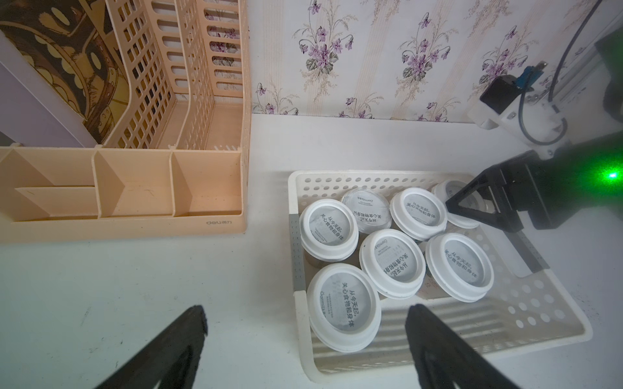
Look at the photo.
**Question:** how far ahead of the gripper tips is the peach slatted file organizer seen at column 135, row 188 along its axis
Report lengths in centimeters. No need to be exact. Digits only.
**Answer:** 20

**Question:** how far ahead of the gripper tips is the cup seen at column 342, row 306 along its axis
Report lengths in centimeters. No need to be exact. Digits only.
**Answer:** 8

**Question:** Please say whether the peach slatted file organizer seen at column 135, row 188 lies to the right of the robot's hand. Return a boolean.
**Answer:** false

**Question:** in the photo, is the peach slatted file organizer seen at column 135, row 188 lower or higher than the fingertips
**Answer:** higher

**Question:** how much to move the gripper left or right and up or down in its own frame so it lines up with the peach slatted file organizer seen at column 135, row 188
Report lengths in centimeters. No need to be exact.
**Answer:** 23 left / 4 down

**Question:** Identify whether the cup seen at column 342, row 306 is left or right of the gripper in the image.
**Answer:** right

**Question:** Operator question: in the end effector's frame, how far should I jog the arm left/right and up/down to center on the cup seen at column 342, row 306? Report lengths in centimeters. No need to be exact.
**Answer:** 3 right / 10 down

